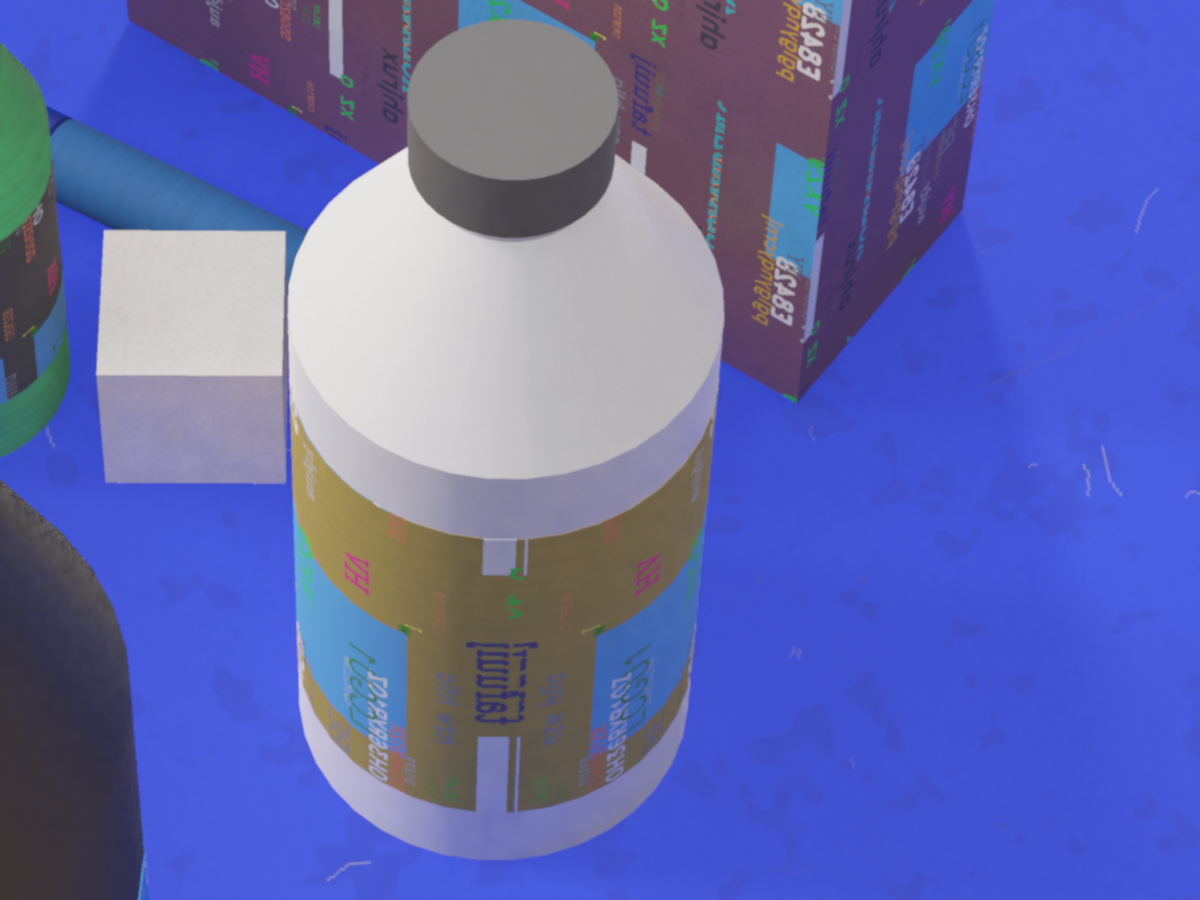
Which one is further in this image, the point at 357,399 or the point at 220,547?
the point at 220,547

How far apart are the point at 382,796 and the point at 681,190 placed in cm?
11.9

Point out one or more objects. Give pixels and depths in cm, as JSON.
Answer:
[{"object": "cube", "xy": [193, 356], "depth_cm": 78.9}]

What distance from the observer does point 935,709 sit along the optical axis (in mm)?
790

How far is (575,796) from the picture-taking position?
75.8 centimetres

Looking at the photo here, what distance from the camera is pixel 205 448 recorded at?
80.4 centimetres

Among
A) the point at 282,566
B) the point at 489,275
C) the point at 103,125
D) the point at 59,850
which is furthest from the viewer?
the point at 103,125

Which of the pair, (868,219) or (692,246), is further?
(868,219)

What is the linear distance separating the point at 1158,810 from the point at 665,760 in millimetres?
83

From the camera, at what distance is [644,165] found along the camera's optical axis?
2.637 ft

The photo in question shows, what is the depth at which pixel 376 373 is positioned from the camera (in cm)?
68.3

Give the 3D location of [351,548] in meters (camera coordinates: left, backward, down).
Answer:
(0.038, -0.712, 0.015)

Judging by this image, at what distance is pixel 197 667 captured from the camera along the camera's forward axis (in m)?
0.789

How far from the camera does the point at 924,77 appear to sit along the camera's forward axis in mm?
795

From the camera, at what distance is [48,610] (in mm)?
547

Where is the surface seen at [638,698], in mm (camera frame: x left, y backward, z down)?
(-6, -746, 40)

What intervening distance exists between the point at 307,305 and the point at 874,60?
0.122 m

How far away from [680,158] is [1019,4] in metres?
0.115
